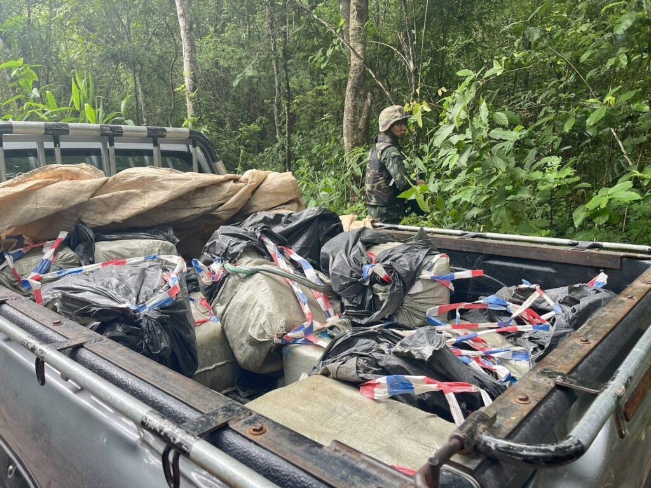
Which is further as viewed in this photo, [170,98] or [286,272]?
[170,98]

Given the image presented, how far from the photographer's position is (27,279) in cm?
224

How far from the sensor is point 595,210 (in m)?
3.45

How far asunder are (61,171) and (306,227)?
1299mm

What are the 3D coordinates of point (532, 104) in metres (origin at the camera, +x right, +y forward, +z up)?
(2.26, 5.68, 1.53)

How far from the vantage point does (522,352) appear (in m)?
1.87

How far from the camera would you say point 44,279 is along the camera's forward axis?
226 centimetres

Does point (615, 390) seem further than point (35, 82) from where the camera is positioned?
No

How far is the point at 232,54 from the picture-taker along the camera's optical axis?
11.0m

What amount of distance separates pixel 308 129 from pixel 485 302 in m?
9.04

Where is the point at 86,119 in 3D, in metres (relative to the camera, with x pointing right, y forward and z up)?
(-2.84, 6.18, 1.48)

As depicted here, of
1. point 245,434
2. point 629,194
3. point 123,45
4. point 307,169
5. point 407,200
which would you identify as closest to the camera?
point 245,434

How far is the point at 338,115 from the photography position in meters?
10.3

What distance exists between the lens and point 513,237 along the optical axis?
275 cm

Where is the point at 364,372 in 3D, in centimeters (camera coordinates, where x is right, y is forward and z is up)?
(12, 157, -39)

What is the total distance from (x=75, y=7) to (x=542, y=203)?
470 inches

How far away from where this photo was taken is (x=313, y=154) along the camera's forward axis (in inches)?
392

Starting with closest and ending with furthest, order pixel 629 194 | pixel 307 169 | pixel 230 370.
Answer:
pixel 230 370 < pixel 629 194 < pixel 307 169

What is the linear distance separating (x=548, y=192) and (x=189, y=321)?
9.47ft

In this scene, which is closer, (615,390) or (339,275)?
(615,390)

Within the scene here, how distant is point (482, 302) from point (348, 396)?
3.60ft

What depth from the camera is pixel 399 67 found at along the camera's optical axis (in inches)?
345

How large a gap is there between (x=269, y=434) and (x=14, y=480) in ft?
3.57
